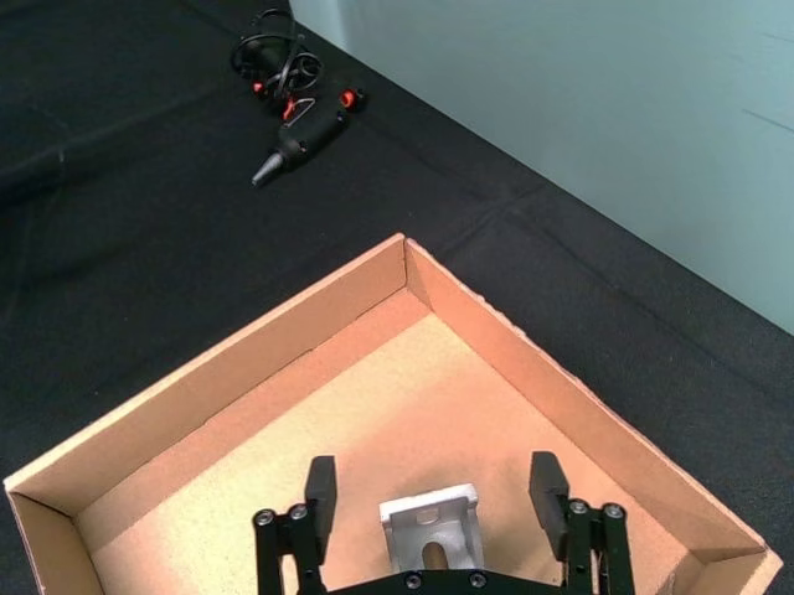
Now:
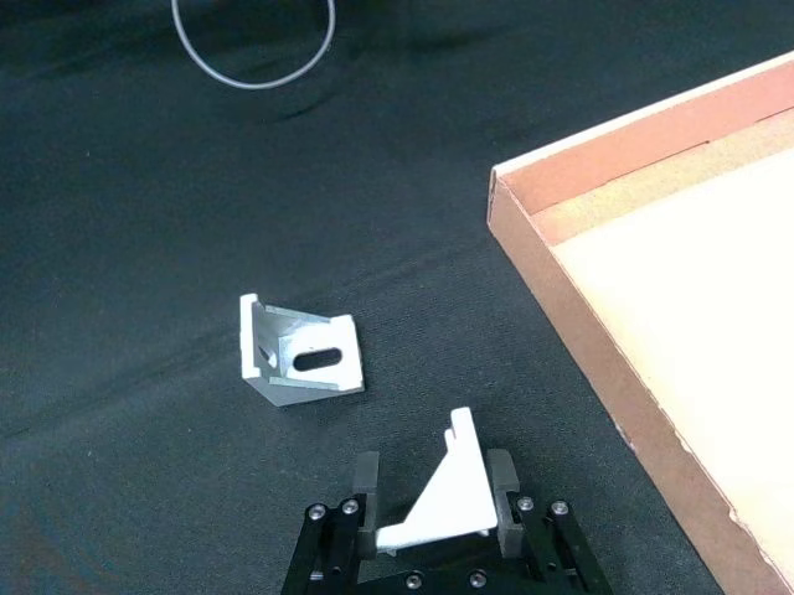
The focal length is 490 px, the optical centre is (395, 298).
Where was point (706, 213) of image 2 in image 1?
[300, 440]
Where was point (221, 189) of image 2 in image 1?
out of view
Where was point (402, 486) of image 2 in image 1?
out of view
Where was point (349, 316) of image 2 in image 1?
out of view
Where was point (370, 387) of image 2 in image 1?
out of view
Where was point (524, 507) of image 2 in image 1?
on the gripper
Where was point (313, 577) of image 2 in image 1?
on the gripper
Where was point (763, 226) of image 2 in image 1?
[354, 443]
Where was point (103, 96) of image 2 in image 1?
out of view
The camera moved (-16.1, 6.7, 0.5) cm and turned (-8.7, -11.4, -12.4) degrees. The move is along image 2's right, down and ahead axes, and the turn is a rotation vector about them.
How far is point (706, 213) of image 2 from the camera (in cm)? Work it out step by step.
Same point in image 1: (300, 440)
Lens distortion: small
With the camera's turn undone = (300, 440) rotated by (8.7, 11.4, 12.4) degrees = (380, 348)
Parallax in x = 380 - 706 = -326 px
Pixels from centre = 380 - 395 = -15 px
Depth = (focal length * move right - pixels from centre * move ahead) / parallax = (490 * (-16.1) - (-15) * 0.5) / (-326) = (-7889 - (-7.5)) / (-326) = -7881.5 / (-326) = 24.2 cm
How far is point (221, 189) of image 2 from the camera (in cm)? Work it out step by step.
Same point in image 1: out of view, so can't triangulate
Estimated depth ≈ 27.2 cm
